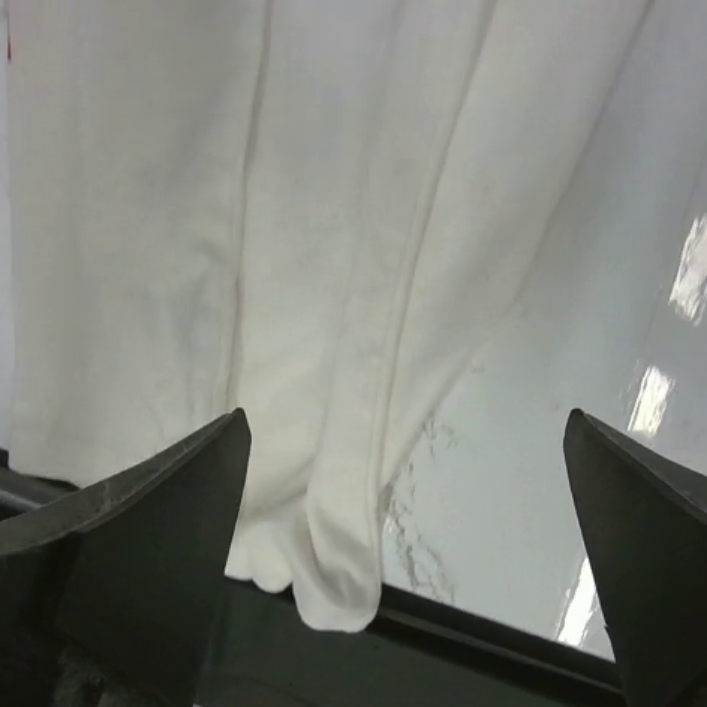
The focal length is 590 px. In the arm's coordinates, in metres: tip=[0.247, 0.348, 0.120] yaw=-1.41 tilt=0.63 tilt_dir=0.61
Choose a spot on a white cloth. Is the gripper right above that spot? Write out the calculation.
White cloth: pixel (286, 193)
Where the gripper would land: (482, 324)
Gap right in the picture ≈ -0.087 m
Gap up in the picture ≈ 0.053 m
Picture right, in the arm's axes = (cos(yaw), sin(yaw)) = (cos(-1.41), sin(-1.41)) = (0.160, -0.987)
Picture up, in the arm's axes = (-sin(yaw), cos(yaw)) = (0.987, 0.160)
Move = gap right · picture right + gap up · picture up = -0.087 · (0.160, -0.987) + 0.053 · (0.987, 0.160) = (0.038, 0.094) m
New position = tip + move = (0.247, 0.348) + (0.038, 0.094) = (0.285, 0.442) m
Length of the move = √(0.038² + 0.094²) = 0.101 m
Lined up (within 0.02 m)? 0.101 ≥ 0.02, so no
